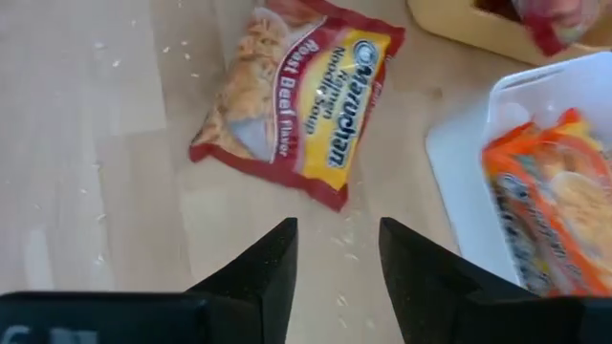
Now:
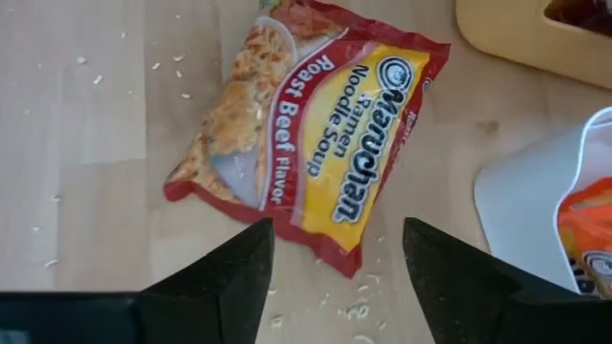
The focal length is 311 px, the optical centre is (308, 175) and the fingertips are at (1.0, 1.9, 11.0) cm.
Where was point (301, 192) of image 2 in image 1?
[301, 147]
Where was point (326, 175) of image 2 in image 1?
[318, 133]
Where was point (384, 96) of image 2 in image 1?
[358, 71]
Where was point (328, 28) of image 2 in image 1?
[311, 16]
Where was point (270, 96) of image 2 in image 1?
[272, 73]
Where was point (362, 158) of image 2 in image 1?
[344, 119]
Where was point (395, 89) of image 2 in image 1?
[365, 65]
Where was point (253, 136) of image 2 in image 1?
[261, 105]
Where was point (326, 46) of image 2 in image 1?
[311, 32]
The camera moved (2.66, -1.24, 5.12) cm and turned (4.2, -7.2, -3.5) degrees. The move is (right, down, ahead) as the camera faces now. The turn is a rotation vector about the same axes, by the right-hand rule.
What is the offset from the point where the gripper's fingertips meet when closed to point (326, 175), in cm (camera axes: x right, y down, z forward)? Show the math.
Match in image 1: (318, 133)
Lens distortion: small
Corrected for the turn = (318, 133) rotated by (-4.2, 7.2, 3.5) degrees = (359, 158)
Shift in x = 359 - 326 = 33 px
Pixels from centre = 359 - 308 = 51 px
Depth = (focal length * move right - pixels from centre * move ahead) / shift = (311 * 2.66 - 51 * 5.12) / 33 = (827.26 - 261.12) / 33 = 566.14 / 33 = 17.2 cm
Right of the camera = (x - centre x) * depth / focal length = (326 - 308) * 17.2 / 311 = 1.0 cm
Down from the camera = (y - centre y) * depth / focal length = (175 - 175) * 17.2 / 311 = 0.0 cm
Offset = (right, down, depth) - fingertips = (1.0, 0.0, 17.2) - (1.0, 1.9, 11.0) = (0.0, -1.9, 6.2) cm
Would closing now pinch that exact spot? no
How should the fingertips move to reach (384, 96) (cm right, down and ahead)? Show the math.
Match in image 1: (358, 71)
Lens distortion: small
Corrected for the turn = (358, 71) rotated by (-4.2, 7.2, 3.5) degrees = (403, 98)
Shift in x = 403 - 384 = 19 px
Pixels from centre = 403 - 308 = 95 px
Depth = (focal length * move right - pixels from centre * move ahead) / shift = (311 * 2.66 - 95 * 5.12) / 19 = (827.26 - 486.4) / 19 = 340.86 / 19 = 17.9 cm
Right of the camera = (x - centre x) * depth / focal length = (384 - 308) * 17.9 / 311 = 4.4 cm
Down from the camera = (y - centre y) * depth / focal length = (96 - 175) * 17.9 / 311 = -4.5 cm
Offset = (right, down, depth) - fingertips = (4.4, -4.5, 17.9) - (1.0, 1.9, 11.0) = (3.4, -6.4, 6.9) cm
Would closing now pinch that exact spot? no
